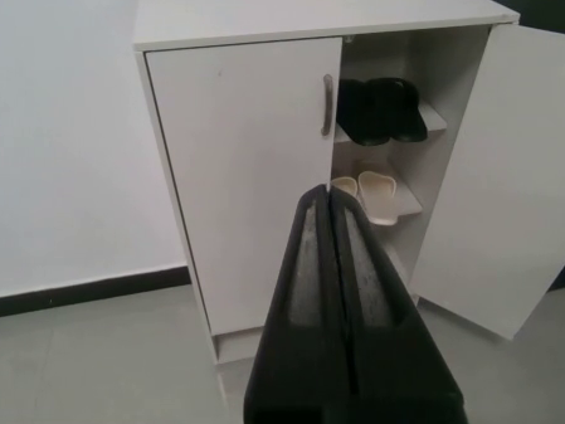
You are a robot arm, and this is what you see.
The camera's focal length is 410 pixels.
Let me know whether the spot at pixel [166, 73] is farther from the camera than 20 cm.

yes

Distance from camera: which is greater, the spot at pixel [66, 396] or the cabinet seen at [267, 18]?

spot at pixel [66, 396]

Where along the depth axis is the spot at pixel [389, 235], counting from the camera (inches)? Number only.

38.0

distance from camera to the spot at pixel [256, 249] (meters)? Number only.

0.658

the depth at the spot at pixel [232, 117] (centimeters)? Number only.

49.1

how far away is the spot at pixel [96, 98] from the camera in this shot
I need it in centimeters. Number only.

70.0

